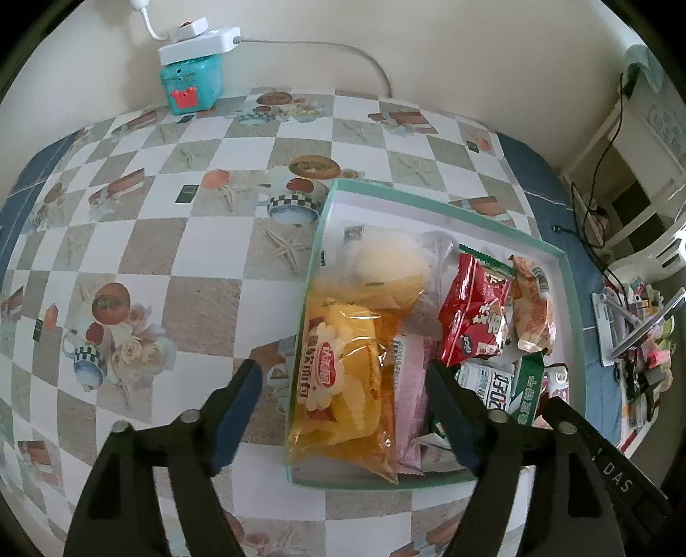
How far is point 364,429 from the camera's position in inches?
4.55

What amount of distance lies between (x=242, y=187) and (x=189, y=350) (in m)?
0.16

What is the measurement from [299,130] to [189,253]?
19.7 centimetres

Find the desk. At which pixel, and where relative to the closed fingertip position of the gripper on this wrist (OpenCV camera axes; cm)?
(129, 240), offset (-20.6, -8.7, 6.0)

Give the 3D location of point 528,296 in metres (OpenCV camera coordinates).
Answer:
(0.178, 0.002, 0.205)

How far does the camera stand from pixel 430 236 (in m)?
0.24

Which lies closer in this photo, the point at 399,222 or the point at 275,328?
the point at 275,328

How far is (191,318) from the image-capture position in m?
0.18

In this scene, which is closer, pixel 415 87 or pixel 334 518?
pixel 334 518

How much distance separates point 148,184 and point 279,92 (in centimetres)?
23.8

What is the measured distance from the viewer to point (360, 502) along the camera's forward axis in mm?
147

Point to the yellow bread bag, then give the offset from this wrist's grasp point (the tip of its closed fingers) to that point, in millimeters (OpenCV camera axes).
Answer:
(343, 377), offset (1, 2, -18)

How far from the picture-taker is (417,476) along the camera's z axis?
0.465ft

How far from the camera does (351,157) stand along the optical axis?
0.870 ft

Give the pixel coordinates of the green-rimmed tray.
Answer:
[573,300]

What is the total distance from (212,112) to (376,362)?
0.39m

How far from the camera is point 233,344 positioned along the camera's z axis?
177 mm

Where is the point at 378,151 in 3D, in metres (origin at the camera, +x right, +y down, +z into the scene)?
(0.043, -0.168, 0.276)

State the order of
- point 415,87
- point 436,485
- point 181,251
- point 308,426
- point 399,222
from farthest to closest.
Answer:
point 415,87, point 399,222, point 181,251, point 436,485, point 308,426

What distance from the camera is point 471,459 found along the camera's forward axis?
0.06m
